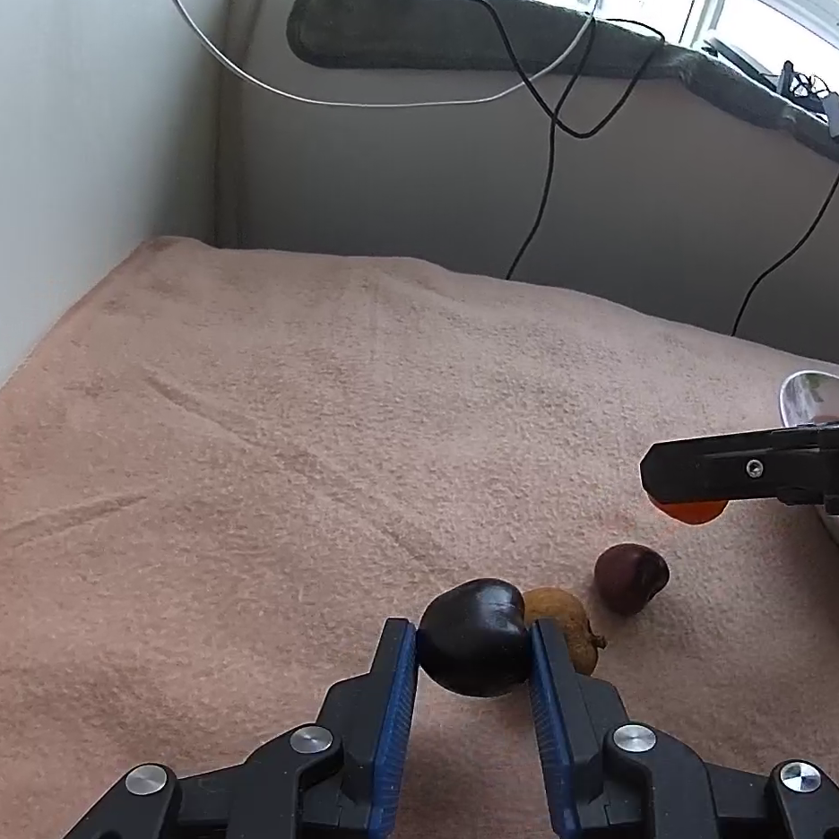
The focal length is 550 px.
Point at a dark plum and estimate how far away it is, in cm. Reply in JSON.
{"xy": [471, 637], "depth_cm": 11.3}
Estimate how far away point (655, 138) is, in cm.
36.9
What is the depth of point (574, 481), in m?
0.215
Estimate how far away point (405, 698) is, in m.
0.101
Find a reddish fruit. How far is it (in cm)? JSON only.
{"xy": [628, 576], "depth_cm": 17.1}
